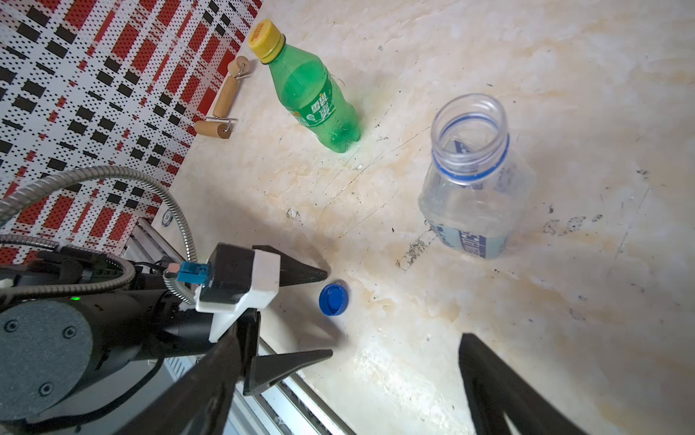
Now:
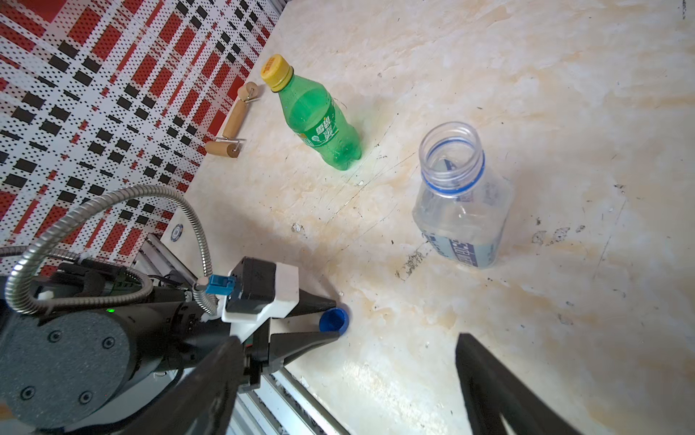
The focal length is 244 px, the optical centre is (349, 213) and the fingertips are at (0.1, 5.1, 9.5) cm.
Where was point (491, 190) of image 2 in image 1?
[504, 177]
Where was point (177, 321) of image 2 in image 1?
[159, 310]
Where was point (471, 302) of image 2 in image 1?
[476, 295]
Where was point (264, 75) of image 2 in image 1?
[252, 44]
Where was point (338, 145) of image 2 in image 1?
[335, 125]
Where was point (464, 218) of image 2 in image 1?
[477, 207]
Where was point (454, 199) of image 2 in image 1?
[467, 186]
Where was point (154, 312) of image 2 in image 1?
[132, 300]
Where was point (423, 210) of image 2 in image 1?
[432, 198]
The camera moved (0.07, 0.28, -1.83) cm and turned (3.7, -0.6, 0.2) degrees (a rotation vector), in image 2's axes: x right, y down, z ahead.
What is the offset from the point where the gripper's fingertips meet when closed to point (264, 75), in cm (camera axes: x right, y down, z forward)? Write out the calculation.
In image 1: (252, 44)
Lens distortion: small
Without the rotation = (252, 44) rotated by (-3.7, 0.6, -0.2) degrees = (258, 67)
Shift in y = 67 − 75 = -8 px, too small to triangulate
Depth ≈ 24.8 cm
Right of the camera ≈ -8.8 cm
Down from the camera ≈ -13.1 cm
Offset = (right, down, depth) − fingertips = (-8.8, -13.1, 24.8) − (0.1, 5.1, 9.5) = (-8.9, -18.2, 15.3) cm
Between the fingers? no
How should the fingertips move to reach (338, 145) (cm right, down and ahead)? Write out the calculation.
In image 1: (335, 125)
Lens distortion: small
Without the rotation = (335, 125) rotated by (-3.7, 0.6, -0.2) degrees = (338, 143)
Shift in y = 143 − 145 = -2 px, too small to triangulate
Depth ≈ 32.3 cm
Right of the camera ≈ -1.5 cm
Down from the camera ≈ -8.4 cm
Offset = (right, down, depth) − fingertips = (-1.5, -8.4, 32.3) − (0.1, 5.1, 9.5) = (-1.6, -13.5, 22.8) cm
Between the fingers? no
